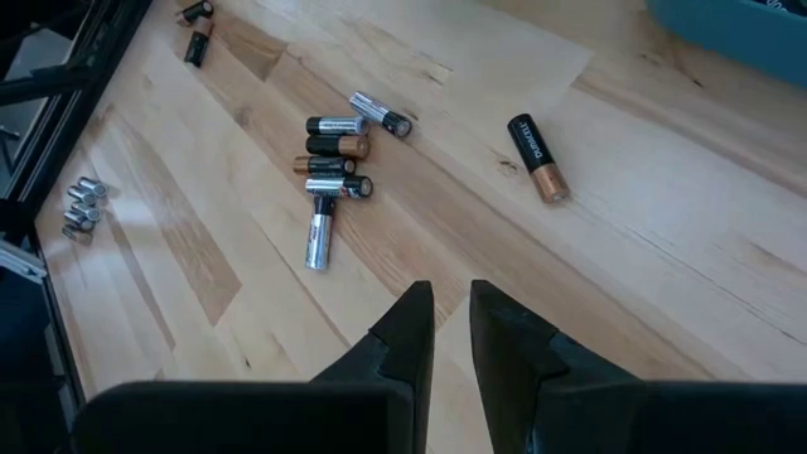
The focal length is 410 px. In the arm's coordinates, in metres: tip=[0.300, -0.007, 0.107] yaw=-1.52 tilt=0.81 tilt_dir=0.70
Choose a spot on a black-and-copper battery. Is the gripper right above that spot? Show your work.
Black-and-copper battery: at (534, 150)
Going straight down, the gripper lands at: (552, 318)
Offset right in the picture: about 0.001 m
Offset up in the picture: about 0.083 m
Picture right, in the arm's axes = (cos(yaw), sin(yaw)) = (cos(-1.52), sin(-1.52)) = (0.051, -0.999)
Picture up, in the arm's axes = (-sin(yaw), cos(yaw)) = (0.999, 0.051)
Move = offset right * picture right + offset up * picture up = 0.001 * (0.051, -0.999) + 0.083 * (0.999, 0.051) = (0.083, 0.003) m
Target = tip + move = (0.300, -0.007) + (0.083, 0.003) = (0.383, -0.004) m
Distance to move = sqrt(0.083^2 + 0.003^2) = 0.083 m
Lined up (within 0.02 m)? 0.083 >= 0.02, so no
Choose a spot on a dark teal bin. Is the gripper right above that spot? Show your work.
Dark teal bin: at (752, 32)
Going straight down, the gripper lands at: (552, 318)
Offset right in the picture: about 0.088 m
Offset up in the picture: about 0.099 m
Picture right, in the arm's axes = (cos(yaw), sin(yaw)) = (cos(-1.52), sin(-1.52)) = (0.051, -0.999)
Picture up, in the arm's axes = (-sin(yaw), cos(yaw)) = (0.999, 0.051)
Move = offset right * picture right + offset up * picture up = 0.088 * (0.051, -0.999) + 0.099 * (0.999, 0.051) = (0.103, -0.083) m
Target = tip + move = (0.300, -0.007) + (0.103, -0.083) = (0.403, -0.090) m
Distance to move = sqrt(0.103^2 + (-0.083)^2) = 0.132 m
Lined up (within 0.02 m)? 0.132 >= 0.02, so no
